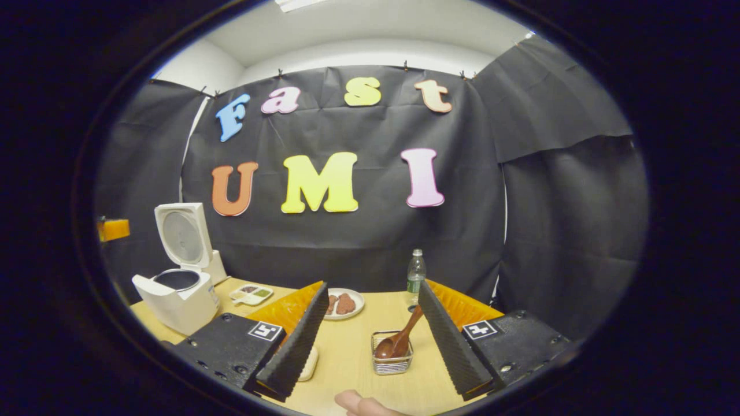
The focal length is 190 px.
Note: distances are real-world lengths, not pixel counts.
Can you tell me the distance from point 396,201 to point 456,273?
0.475 metres

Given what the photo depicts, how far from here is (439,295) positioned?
115mm

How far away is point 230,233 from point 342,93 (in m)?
1.003

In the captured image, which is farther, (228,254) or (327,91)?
(327,91)

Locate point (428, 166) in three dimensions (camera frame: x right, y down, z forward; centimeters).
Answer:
(25.6, -23.0, 78.6)

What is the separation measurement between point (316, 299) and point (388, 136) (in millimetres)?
849

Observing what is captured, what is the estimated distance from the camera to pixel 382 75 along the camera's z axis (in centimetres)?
81.6

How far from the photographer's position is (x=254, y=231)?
750 millimetres

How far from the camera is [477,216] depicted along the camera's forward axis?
2.513ft

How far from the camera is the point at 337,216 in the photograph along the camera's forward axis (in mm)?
790

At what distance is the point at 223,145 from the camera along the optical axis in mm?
706

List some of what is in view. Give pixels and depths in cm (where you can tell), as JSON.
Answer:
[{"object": "water bottle", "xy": [414, 277]}, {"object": "white rice cooker", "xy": [179, 294]}, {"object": "small divided dish", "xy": [251, 294], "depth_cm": 53.5}, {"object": "table", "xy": [352, 352]}, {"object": "wire chopstick holder", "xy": [392, 361]}]

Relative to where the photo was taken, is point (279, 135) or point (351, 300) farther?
point (279, 135)

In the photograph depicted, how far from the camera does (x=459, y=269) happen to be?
765 millimetres

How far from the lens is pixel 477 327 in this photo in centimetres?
6.4

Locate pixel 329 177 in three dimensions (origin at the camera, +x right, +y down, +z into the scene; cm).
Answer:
(-18.8, -17.3, 79.9)

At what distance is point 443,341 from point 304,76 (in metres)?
1.317

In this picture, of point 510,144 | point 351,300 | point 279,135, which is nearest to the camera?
point 351,300
